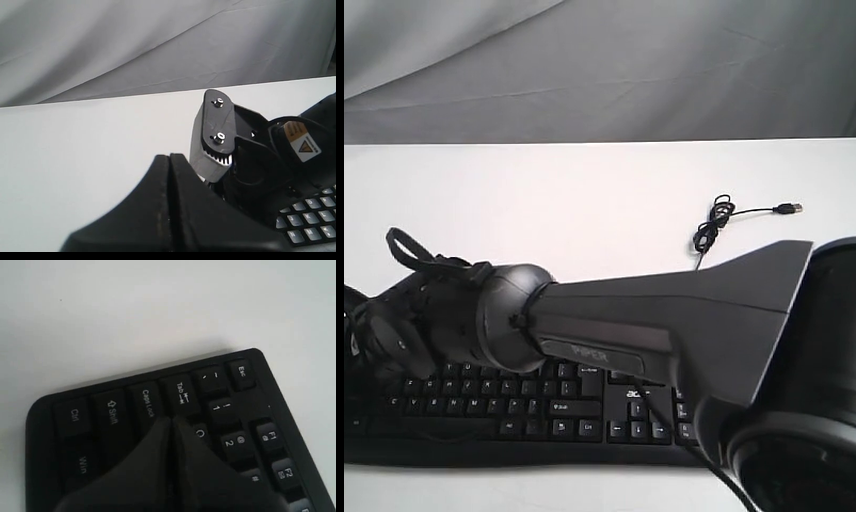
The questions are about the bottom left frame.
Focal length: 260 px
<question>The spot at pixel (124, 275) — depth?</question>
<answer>about 7.5 inches</answer>
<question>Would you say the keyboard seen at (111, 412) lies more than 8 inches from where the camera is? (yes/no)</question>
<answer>no</answer>
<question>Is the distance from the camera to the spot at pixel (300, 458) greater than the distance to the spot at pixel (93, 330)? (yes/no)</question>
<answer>no</answer>
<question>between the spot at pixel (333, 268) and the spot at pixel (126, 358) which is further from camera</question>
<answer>the spot at pixel (333, 268)</answer>
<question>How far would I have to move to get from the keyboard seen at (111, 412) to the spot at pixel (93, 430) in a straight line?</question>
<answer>about 0.5 inches</answer>
